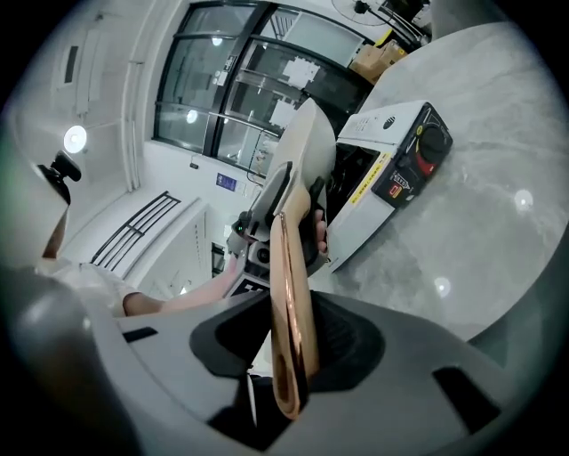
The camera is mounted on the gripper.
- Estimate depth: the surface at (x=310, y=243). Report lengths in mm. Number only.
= 146
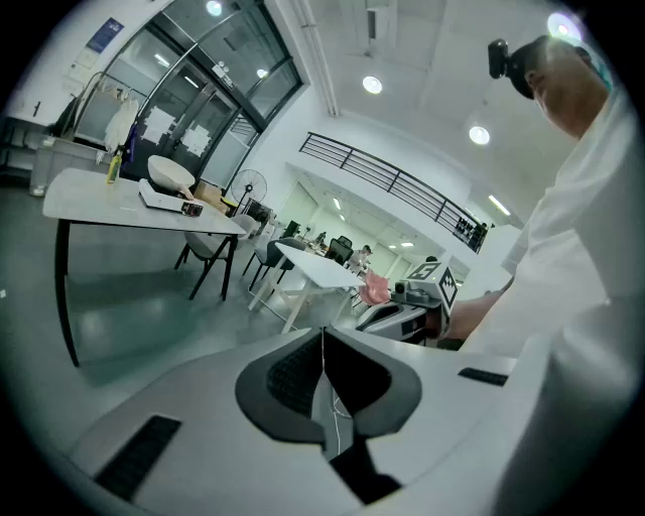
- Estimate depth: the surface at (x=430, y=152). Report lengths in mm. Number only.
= 3025
